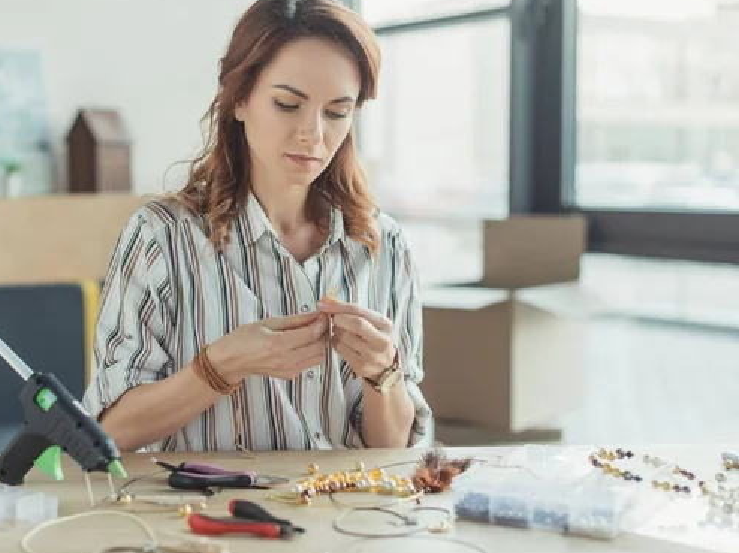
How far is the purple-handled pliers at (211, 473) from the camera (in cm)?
144.6
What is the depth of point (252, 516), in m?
1.253
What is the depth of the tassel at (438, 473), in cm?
146.7
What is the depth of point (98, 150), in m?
3.627
